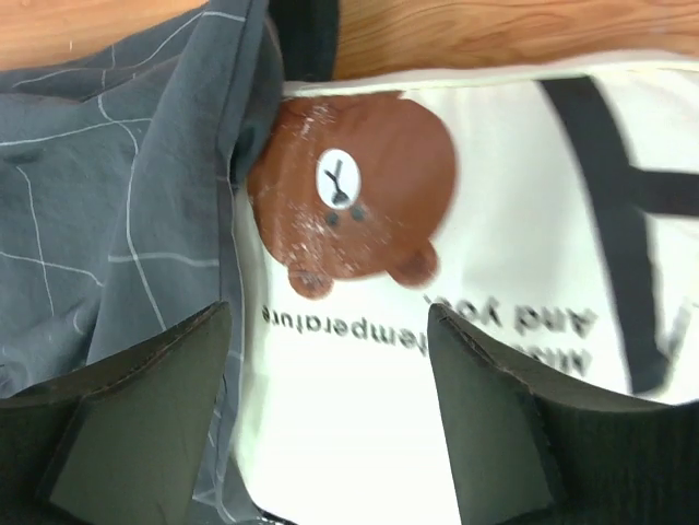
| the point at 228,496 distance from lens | 0.279 m |
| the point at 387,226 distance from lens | 0.173 m |
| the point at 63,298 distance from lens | 0.271 m |
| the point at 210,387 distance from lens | 0.129 m |
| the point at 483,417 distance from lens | 0.092 m |
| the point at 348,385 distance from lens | 0.210 m |
